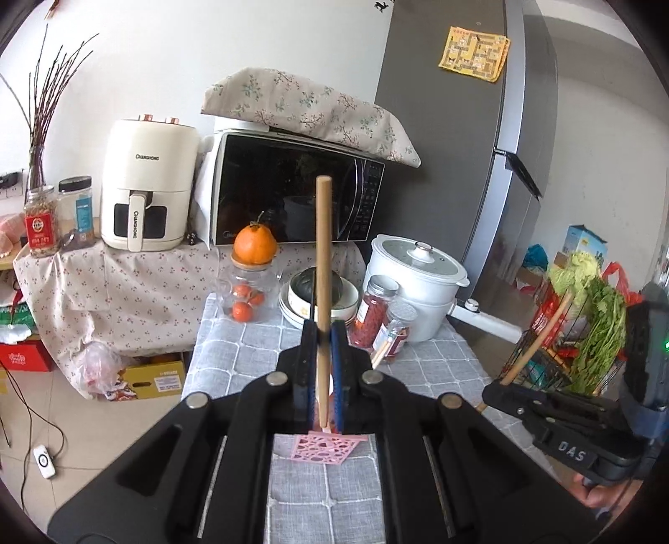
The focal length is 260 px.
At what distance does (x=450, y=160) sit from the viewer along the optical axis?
679 mm

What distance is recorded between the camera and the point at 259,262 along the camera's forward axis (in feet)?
1.515

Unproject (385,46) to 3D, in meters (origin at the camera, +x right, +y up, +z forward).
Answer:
(0.269, 0.938, 0.792)

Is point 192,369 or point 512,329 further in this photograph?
point 512,329

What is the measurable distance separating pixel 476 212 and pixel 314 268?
1.617 feet

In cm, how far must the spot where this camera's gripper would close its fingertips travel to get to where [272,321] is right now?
41.1

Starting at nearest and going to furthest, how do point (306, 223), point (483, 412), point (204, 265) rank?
point (483, 412)
point (204, 265)
point (306, 223)

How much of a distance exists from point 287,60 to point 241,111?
0.508m

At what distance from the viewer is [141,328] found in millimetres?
496

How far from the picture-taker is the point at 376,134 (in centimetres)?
58.5

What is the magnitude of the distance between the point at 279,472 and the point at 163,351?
455 mm

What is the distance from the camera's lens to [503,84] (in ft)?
1.530

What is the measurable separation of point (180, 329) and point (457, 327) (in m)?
0.814

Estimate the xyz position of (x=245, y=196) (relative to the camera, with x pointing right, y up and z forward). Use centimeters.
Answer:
(-16.3, 14.0, 51.2)

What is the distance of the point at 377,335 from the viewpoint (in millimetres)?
471

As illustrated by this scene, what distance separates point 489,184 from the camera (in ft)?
1.919

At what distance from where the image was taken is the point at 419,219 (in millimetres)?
800

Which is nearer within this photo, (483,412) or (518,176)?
(483,412)

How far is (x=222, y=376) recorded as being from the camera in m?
0.358

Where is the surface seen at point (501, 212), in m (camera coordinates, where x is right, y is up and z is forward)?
(0.486, 0.138, 0.569)

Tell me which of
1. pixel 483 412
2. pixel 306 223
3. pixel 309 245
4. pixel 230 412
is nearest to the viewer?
pixel 230 412

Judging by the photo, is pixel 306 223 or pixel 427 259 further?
pixel 306 223

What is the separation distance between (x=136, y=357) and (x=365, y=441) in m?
0.565

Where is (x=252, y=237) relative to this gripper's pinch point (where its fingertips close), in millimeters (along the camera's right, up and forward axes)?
(-125, 80, 311)

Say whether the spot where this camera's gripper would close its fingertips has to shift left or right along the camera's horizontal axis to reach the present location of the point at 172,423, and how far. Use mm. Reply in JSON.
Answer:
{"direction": "left", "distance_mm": 43}

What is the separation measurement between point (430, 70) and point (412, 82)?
0.089 m

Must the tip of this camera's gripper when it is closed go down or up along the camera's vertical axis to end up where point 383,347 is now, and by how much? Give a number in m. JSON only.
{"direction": "down", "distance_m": 0.064}
